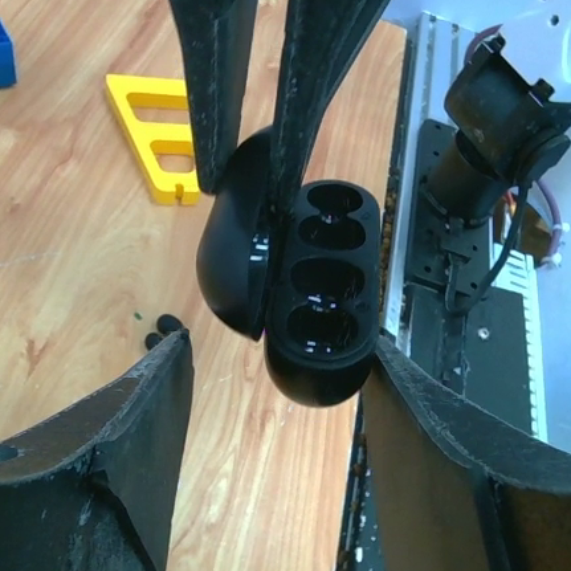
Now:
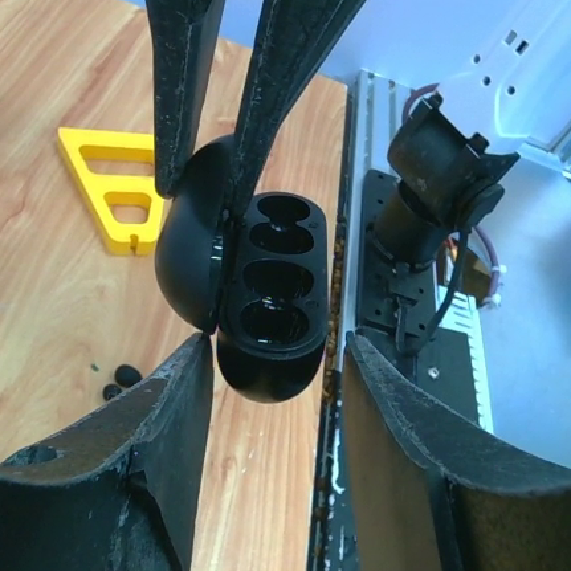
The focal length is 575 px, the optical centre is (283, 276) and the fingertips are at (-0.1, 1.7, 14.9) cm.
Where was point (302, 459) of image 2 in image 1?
[343, 413]
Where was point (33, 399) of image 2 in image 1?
[78, 344]
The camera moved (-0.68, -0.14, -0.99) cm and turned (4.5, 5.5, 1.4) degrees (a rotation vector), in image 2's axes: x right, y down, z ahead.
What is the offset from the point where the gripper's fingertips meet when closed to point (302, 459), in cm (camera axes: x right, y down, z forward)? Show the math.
Match in image 1: (343, 413)
Lens distortion: small
Without the rotation = (343, 413) rotated by (-4.5, -5.5, -1.4) degrees = (292, 460)
Parallax in x = 292 - 302 = -10 px
Pixels from centre = 292 - 283 = 9 px
Depth = (focal length · move right - pixels from centre · move ahead) / parallax = (575 · (-0.68) - 9 · (-0.99)) / (-10) = (-391 - (-8.91)) / (-10) = -382.09 / (-10) = 38.2 cm
Right of the camera = (x - centre x) · depth / focal length = (302 - 283) · 38.2 / 575 = 1.3 cm
Down from the camera = (y - centre y) · depth / focal length = (459 - 276) · 38.2 / 575 = 12.2 cm
Offset = (right, down, depth) - fingertips = (1.3, 12.2, 38.2) - (-0.1, 1.7, 14.9) = (1.4, 10.5, 23.3) cm
If I closed now, would that point be between the fingertips? no
